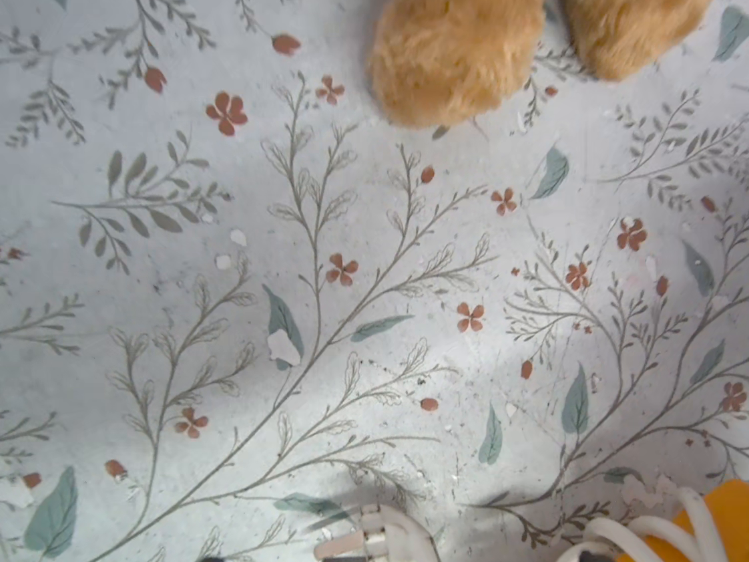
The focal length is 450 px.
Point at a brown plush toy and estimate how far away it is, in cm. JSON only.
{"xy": [462, 19], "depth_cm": 15.8}
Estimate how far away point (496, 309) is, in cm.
21.0
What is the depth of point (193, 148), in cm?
19.0
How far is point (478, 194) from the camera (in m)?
0.210
